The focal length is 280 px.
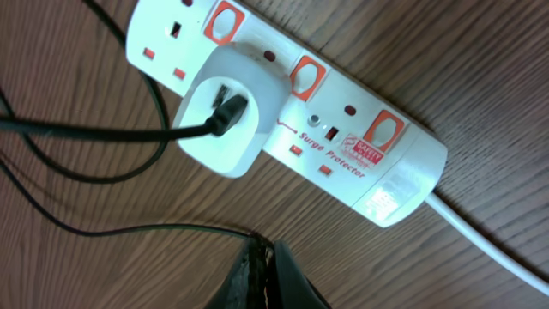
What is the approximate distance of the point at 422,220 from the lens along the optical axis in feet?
0.667

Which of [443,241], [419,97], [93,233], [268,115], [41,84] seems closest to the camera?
[268,115]

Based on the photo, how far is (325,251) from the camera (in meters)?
0.236

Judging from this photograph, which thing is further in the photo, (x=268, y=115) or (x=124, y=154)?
(x=124, y=154)

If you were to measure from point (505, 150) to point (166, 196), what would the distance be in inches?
10.04

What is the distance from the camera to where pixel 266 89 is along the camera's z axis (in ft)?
0.441

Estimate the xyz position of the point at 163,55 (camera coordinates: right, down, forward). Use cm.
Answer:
(-6.6, -5.9, 16.7)

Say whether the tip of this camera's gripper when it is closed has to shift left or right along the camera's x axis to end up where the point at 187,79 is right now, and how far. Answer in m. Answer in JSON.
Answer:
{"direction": "left", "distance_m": 0.052}

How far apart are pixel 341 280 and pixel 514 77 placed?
0.195 meters

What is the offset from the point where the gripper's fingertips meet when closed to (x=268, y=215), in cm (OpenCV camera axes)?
(-0.2, 1.8, 13.9)

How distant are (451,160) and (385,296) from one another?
0.451ft

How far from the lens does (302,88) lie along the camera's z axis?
15.8 centimetres

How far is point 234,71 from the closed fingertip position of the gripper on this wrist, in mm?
83

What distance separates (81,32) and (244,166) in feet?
0.532

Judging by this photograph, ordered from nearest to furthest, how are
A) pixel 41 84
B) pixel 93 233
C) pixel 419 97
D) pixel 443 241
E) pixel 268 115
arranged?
pixel 268 115, pixel 419 97, pixel 443 241, pixel 41 84, pixel 93 233

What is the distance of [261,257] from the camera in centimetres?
7.9

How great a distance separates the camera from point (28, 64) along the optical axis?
0.730 ft

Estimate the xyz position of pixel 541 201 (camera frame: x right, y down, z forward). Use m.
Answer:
(0.174, 0.031, 0.178)

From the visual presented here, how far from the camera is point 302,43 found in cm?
16.9

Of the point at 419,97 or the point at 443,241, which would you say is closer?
the point at 419,97

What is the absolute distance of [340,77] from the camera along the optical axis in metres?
0.155

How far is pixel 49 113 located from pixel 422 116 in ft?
0.969

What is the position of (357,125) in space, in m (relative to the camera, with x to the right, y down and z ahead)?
(0.049, -0.016, 0.159)

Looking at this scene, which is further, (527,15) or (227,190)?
(227,190)

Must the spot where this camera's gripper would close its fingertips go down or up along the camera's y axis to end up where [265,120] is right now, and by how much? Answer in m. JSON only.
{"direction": "up", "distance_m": 0.051}

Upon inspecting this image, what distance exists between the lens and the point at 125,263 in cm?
30.7

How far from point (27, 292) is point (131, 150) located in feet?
1.090
